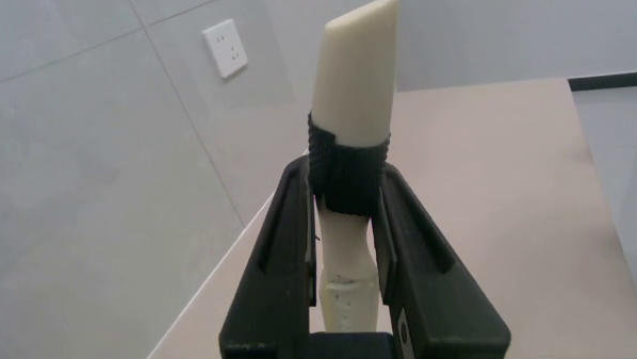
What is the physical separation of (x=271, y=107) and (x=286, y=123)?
0.219ft

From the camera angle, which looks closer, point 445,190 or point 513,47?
point 445,190

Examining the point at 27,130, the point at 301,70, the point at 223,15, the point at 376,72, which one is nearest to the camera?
the point at 376,72

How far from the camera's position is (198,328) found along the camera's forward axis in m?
0.491

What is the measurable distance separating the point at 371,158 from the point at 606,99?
2.754 metres

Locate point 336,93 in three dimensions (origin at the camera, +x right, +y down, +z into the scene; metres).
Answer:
(0.004, -0.020, 0.080)

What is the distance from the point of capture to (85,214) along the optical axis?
396 mm

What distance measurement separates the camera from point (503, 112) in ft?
2.655

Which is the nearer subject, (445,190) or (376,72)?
(376,72)

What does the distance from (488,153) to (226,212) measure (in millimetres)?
523

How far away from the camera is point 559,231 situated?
0.495 meters

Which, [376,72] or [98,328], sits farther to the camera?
[98,328]

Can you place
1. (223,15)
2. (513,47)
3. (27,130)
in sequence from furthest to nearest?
1. (513,47)
2. (223,15)
3. (27,130)

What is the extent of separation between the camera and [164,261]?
19.64 inches

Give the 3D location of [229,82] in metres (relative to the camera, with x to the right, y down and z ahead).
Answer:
(-0.159, -0.171, 0.608)

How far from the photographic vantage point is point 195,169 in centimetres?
54.8

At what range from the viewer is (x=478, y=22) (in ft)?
6.492

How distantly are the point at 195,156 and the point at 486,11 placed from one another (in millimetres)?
2016

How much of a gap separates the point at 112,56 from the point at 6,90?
4.87 inches

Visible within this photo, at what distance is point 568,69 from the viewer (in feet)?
6.769

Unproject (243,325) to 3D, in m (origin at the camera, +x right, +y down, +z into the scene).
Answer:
(-0.014, 0.027, 0.062)

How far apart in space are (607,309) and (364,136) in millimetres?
471

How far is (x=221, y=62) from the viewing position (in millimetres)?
580
